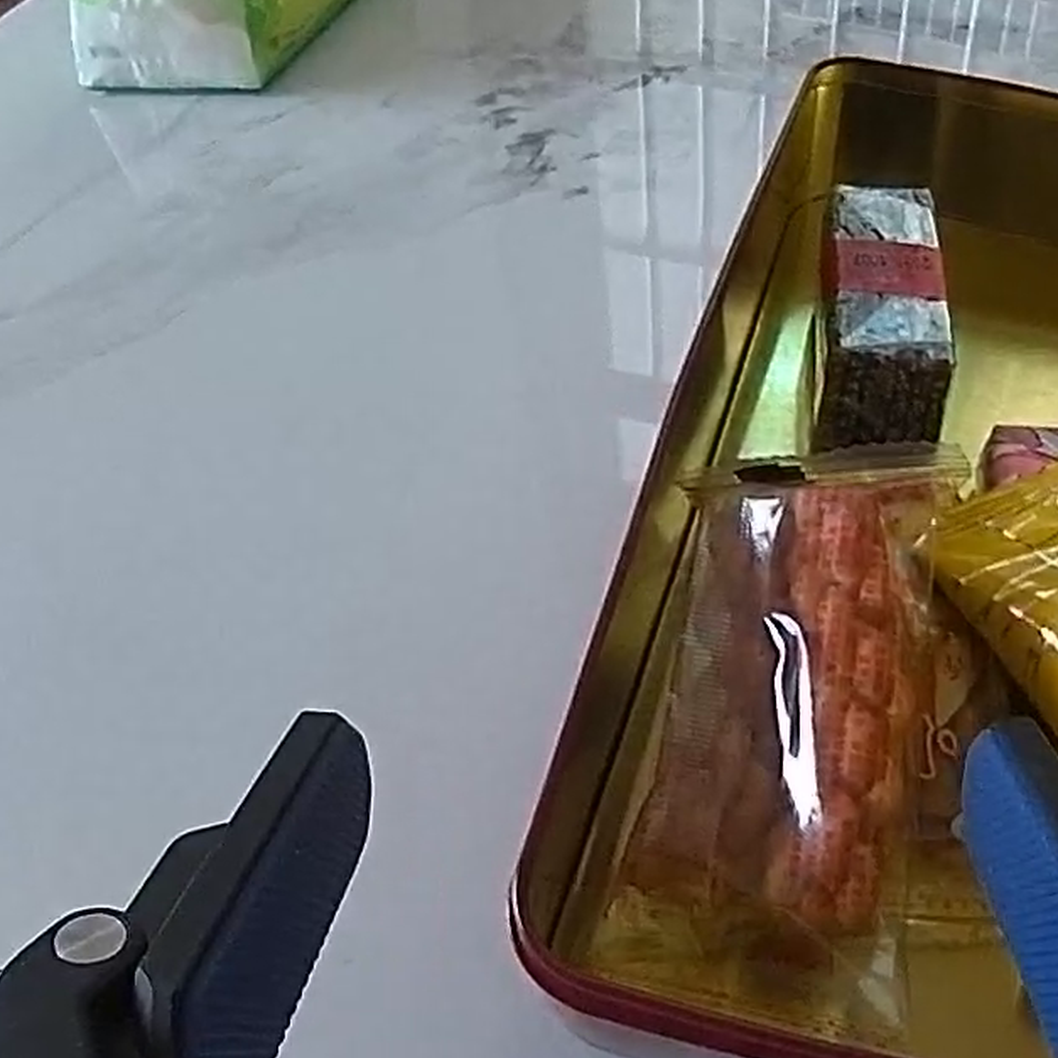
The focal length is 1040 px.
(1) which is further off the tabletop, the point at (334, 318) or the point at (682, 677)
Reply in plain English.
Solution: The point at (682, 677) is higher.
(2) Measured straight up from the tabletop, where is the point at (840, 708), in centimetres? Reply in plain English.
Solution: It's 5 cm up.
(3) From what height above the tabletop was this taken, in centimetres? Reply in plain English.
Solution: It's 18 cm up.
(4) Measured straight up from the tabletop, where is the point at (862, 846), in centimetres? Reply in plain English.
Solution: Its height is 4 cm.
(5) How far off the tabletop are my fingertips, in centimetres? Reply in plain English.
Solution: The drop is 6 cm.
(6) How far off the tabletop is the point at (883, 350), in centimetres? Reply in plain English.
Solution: Its height is 4 cm.
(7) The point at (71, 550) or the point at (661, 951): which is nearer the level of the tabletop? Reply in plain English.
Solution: The point at (71, 550) is lower.
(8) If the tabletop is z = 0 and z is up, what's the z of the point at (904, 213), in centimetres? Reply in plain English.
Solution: It's 4 cm up.
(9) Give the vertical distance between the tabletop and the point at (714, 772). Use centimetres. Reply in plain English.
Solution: It's 4 cm up.
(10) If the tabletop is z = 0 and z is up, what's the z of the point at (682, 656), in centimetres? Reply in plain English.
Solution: It's 4 cm up.
